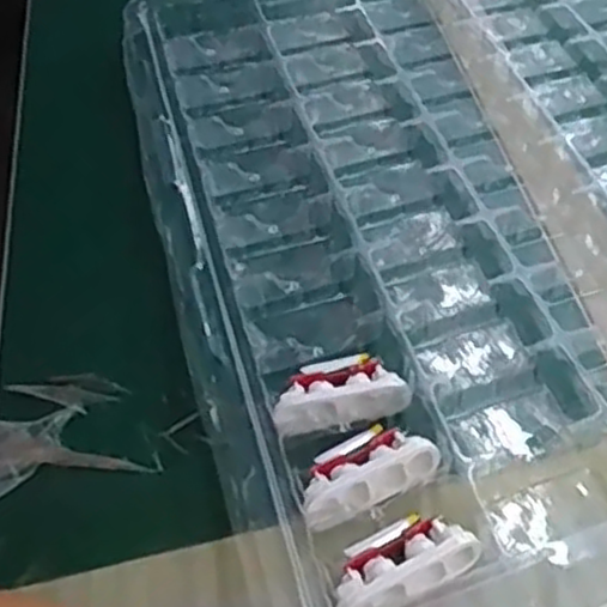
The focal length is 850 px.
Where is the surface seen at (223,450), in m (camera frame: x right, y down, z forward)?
(-0.036, 0.067, 0.420)

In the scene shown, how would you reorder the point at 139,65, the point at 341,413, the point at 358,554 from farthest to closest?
the point at 139,65
the point at 341,413
the point at 358,554

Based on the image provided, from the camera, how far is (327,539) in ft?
1.25

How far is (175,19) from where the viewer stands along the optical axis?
24.02 inches

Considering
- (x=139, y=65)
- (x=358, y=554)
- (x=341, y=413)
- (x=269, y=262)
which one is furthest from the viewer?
(x=139, y=65)

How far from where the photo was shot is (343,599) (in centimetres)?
35.4

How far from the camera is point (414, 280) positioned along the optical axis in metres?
0.47

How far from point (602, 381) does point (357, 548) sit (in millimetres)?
151

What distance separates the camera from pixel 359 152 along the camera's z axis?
1.723 feet

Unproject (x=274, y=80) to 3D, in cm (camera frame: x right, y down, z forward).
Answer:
(-1.9, -14.9, 56.5)

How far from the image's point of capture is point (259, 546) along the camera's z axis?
0.39m

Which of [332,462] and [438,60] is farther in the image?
[438,60]

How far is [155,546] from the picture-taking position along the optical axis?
39.2 centimetres

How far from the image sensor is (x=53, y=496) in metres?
0.41

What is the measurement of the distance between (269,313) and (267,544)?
0.12 m

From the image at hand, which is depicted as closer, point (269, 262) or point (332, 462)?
point (332, 462)

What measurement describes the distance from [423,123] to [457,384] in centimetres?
17.3

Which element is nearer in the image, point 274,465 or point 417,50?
point 274,465

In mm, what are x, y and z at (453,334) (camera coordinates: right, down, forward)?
(78, 16, 446)

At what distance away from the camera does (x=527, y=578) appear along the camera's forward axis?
35.6cm

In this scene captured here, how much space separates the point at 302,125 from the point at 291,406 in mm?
202

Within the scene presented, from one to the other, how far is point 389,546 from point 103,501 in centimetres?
13.0

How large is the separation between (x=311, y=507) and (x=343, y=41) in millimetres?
361
